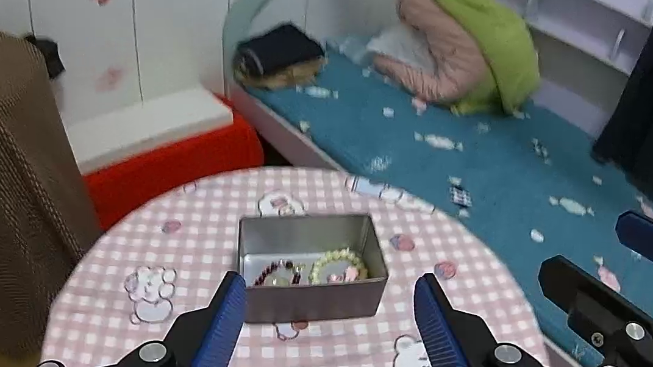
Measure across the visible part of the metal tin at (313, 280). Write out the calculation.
Real span ≈ 11.4 cm
Opposite edges: (310, 214), (315, 320)
Apparent span = √((315 - 310)² + (320 - 214)²) = 106 px
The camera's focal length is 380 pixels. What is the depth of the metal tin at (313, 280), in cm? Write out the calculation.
Depth = focal length · real span / apparent span = 380 · 11.4 / 106 = 40.9 cm
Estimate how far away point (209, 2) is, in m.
1.297
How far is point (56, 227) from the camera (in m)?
0.602
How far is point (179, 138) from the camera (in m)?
1.220
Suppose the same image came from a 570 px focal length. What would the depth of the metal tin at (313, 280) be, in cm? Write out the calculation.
Depth = focal length · real span / apparent span = 570 · 11.4 / 106 = 61.3 cm
